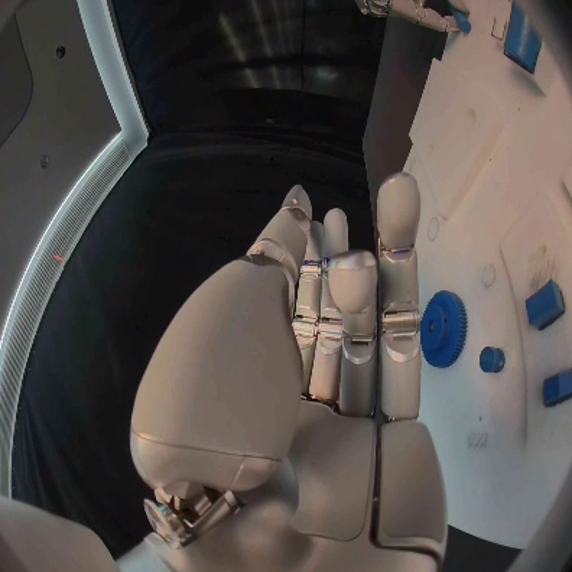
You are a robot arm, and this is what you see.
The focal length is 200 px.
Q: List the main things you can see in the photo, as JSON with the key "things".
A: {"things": ["robot hand", "blue gear", "small blue round part", "blue blocks", "white surface", "black curtain or cloth"]}
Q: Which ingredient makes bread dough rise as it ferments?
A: Yeast
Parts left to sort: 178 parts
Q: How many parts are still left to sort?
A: 178 parts
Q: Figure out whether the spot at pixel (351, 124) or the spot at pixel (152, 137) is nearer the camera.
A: spot at pixel (351, 124)
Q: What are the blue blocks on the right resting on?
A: The blue blocks are resting on a white surface.
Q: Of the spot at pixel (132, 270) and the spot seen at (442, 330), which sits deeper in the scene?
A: spot at pixel (132, 270)
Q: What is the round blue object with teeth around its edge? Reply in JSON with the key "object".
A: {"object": "gear"}
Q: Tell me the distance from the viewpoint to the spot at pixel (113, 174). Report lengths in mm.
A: 1161
